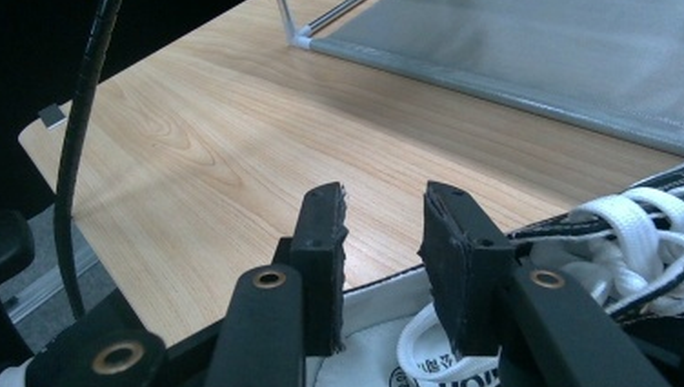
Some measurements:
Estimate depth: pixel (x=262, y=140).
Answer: Estimated at 12.3 inches.
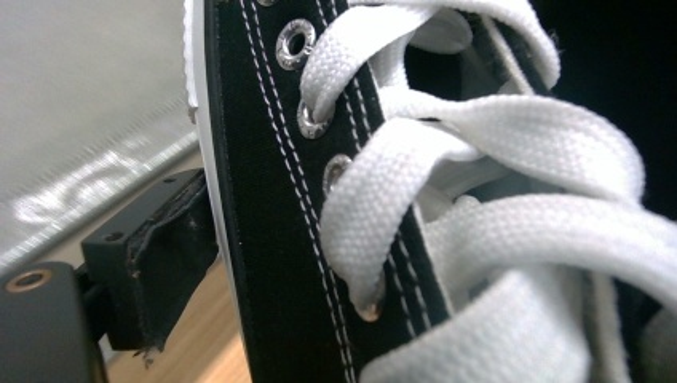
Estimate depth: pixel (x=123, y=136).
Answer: Estimated at 13.8 inches.
